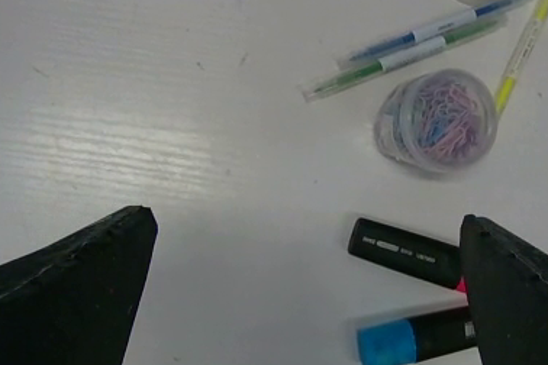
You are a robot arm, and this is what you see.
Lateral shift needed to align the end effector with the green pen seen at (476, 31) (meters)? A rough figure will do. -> right 0.11
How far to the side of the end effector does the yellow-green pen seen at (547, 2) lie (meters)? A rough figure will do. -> right 0.16
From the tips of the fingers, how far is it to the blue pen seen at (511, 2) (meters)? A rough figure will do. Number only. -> 0.31
